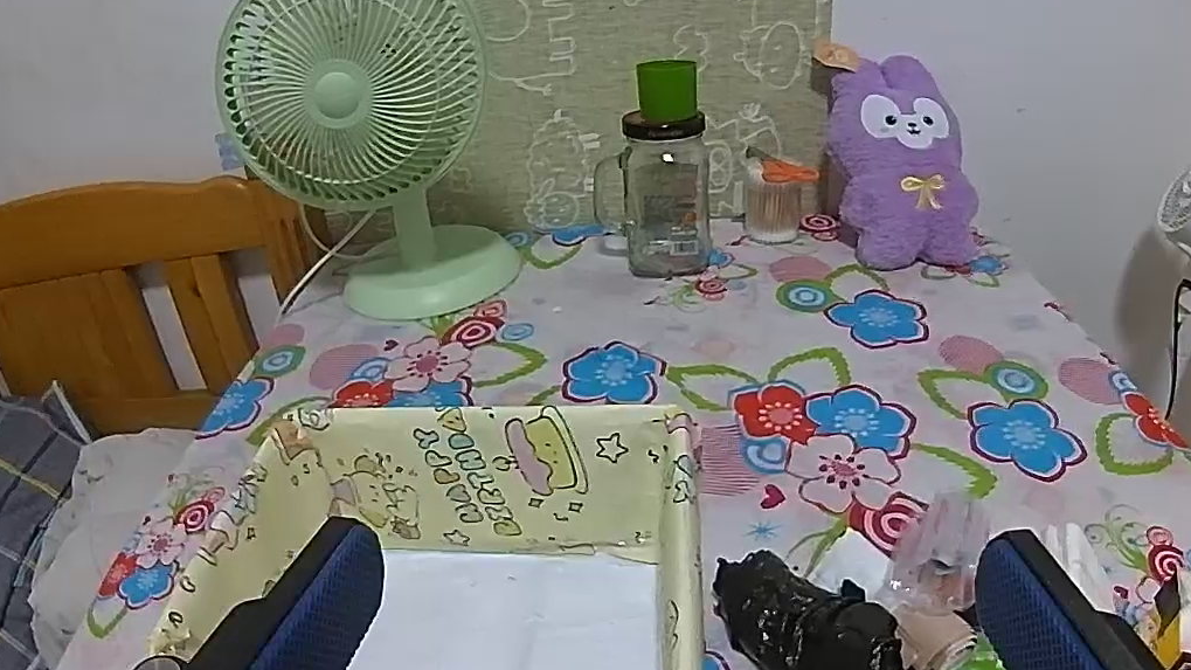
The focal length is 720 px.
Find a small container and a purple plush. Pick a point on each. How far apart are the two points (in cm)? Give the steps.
Small container: pixel (658, 174), depth ≈ 60.9 cm
Purple plush: pixel (892, 132), depth ≈ 64.2 cm
Difference across the image ≈ 22.5 cm
Depth difference = 64.2 − 60.9 = 3.3 cm
Straight-line distance = √(difference across the image² + depth difference²) = √(22.5² + 3.3²) = 22.7 cm
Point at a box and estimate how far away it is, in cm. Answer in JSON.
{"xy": [587, 485], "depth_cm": 32.6}
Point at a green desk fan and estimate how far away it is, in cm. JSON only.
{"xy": [353, 63], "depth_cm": 45.1}
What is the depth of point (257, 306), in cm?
77.4
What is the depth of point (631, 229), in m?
0.634
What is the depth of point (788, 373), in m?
0.507
